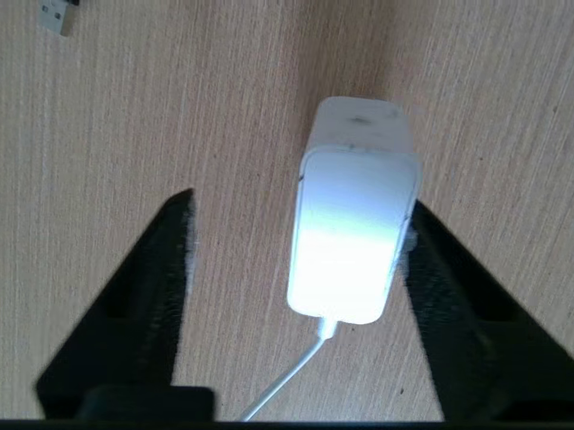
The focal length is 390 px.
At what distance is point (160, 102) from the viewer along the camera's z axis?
0.17 metres

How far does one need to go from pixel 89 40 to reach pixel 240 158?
0.09 metres

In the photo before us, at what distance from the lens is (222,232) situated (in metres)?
0.17

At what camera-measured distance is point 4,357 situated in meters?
0.19

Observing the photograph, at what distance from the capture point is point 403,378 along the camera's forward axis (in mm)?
175

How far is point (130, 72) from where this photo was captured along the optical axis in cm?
16.7

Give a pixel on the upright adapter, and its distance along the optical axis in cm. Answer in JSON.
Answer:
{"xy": [353, 239], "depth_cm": 10.5}

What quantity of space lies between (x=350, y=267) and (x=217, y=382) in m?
0.11

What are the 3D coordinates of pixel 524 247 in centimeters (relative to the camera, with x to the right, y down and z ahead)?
(9.5, 1.3, 16.2)

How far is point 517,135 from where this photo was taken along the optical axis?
0.511 feet

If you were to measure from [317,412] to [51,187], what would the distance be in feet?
0.54

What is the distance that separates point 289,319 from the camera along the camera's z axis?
17.6 cm

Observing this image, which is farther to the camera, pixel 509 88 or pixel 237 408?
pixel 237 408

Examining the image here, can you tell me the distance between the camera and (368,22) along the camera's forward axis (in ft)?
0.51

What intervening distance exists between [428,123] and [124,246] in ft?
0.47

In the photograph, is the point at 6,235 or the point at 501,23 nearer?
the point at 501,23

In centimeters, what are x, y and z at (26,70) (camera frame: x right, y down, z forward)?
(-12.0, -6.7, 16.9)
